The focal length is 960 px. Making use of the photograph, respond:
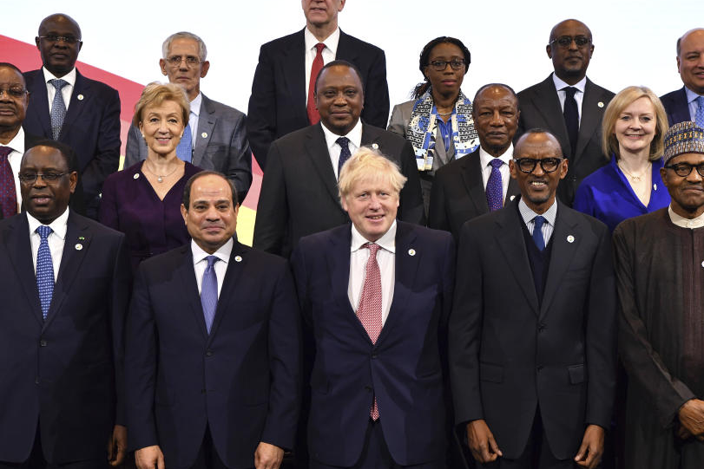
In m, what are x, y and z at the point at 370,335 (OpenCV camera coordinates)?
(0.07, 0.38, 3.62)

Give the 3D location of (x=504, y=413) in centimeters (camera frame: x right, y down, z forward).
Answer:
(58, 67, 363)

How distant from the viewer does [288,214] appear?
4324 mm

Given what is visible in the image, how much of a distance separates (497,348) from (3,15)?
4.51 metres

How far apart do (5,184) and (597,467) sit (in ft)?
9.29

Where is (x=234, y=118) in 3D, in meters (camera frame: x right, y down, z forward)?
(-0.64, -0.64, 5.24)

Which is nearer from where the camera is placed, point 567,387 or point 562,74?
point 567,387

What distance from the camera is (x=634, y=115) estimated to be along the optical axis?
4389 millimetres

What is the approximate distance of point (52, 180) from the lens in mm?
3799

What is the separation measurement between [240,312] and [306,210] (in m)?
0.78

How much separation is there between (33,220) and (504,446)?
204 centimetres

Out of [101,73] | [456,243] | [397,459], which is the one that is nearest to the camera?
[397,459]

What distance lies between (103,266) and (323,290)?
0.87 m

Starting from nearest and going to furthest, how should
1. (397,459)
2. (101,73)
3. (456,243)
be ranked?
(397,459), (456,243), (101,73)

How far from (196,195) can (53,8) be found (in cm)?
343

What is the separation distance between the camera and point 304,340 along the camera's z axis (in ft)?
14.0

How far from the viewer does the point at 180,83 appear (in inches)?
209

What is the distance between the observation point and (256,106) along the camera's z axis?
516 cm

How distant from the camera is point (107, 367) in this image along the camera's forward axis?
3.79 meters

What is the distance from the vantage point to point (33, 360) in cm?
367

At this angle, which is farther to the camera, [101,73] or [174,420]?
[101,73]

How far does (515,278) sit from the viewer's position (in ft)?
11.9
